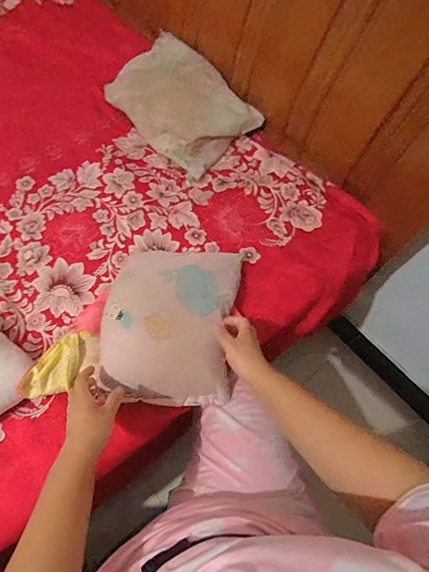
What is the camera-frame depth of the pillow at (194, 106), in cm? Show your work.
Edge pixels: (130, 60), (224, 153)
Physical span parallel to the image plane: about 32.8 cm
Apparent span = sqrt((224 - 130)^2 + (153 - 60)^2) = 132 px
Focal length: about 370 px
Depth = focal length * physical span / apparent span = 370 * 32.8 / 132 = 91.9 cm
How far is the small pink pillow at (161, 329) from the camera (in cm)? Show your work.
Edge pixels: (169, 251), (169, 406)
Physical span parallel to the image plane: about 27.2 cm
Apparent span = 406 - 251 = 155 px
Depth = focal length * physical span / apparent span = 370 * 27.2 / 155 = 64.9 cm
